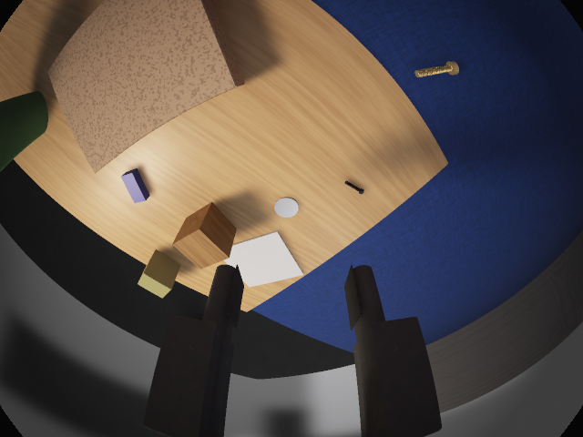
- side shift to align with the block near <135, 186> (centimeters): 14.8 to the left
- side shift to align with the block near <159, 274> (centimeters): 15.7 to the left
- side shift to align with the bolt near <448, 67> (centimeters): 11.6 to the right
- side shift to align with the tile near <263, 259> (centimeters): 3.3 to the left
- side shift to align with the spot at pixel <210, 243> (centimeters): 6.8 to the left
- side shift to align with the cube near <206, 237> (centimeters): 7.1 to the left
